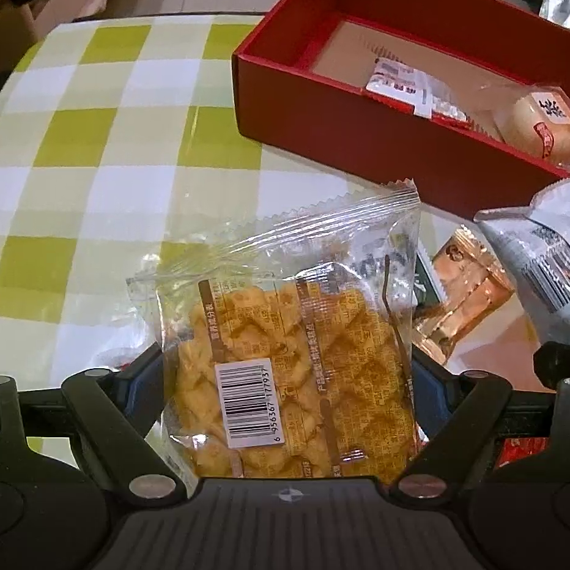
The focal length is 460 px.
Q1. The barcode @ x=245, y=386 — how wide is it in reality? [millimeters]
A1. Around 16 millimeters, I'd say.

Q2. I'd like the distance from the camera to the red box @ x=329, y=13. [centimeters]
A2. Depth: 36.9 centimeters.

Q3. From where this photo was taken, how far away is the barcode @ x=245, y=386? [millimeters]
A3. It's roughly 127 millimeters from the lens.

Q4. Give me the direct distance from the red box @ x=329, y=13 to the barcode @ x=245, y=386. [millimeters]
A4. Straight line: 349 millimeters.

